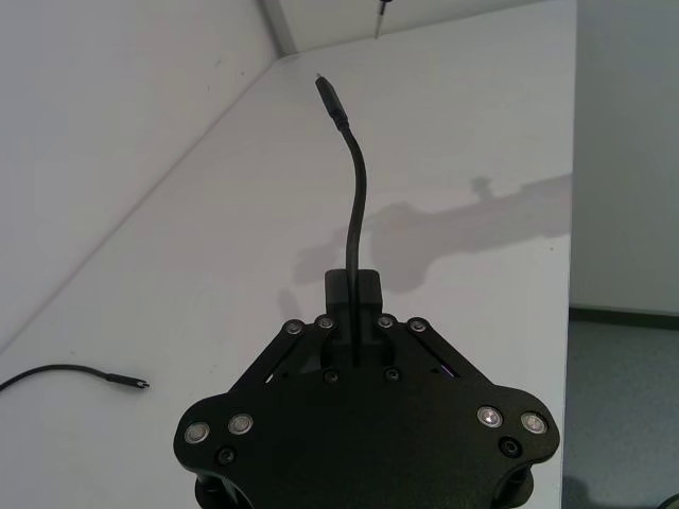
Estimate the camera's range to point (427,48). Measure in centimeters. 68.4 cm or so.
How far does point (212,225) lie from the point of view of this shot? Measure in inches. About 19.0 in from the camera.
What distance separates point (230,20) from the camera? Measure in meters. Depth: 0.818 m.
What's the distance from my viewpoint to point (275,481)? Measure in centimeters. I'd estimate 9.0 cm.
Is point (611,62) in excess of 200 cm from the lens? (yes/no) no
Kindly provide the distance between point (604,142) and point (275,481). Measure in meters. Around 0.972 m, point to point.
